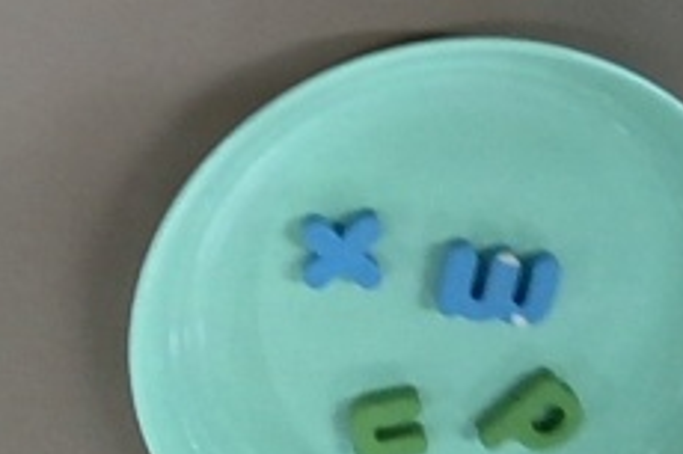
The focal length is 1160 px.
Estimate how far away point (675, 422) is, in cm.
37.8
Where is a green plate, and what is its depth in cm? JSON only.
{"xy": [524, 146], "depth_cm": 35.5}
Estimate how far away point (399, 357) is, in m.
0.376
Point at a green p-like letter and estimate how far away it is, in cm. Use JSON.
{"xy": [541, 413], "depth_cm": 38.5}
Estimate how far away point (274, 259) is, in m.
0.361
